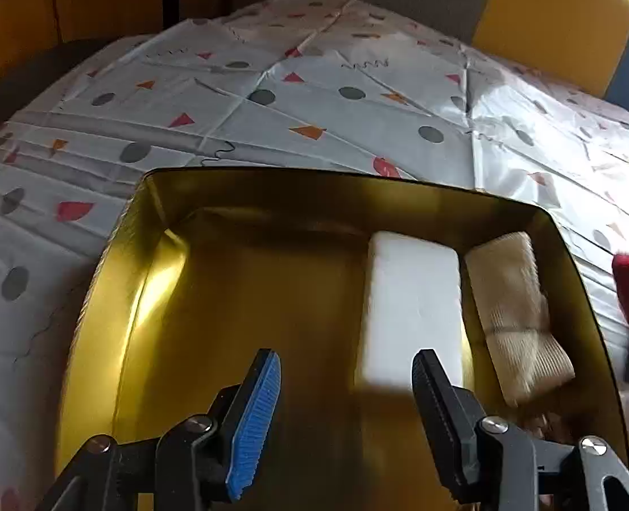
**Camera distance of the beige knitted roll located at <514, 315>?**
about 18.3 cm

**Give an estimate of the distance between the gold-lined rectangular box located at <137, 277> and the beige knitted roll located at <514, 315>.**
about 22.8 cm

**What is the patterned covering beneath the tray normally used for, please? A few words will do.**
Covering and protecting a surface

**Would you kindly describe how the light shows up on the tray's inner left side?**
As a bright, shiny reflection

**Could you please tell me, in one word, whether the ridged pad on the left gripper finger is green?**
Blue

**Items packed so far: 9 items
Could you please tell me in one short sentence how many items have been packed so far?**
So far, 9 items have been packed.

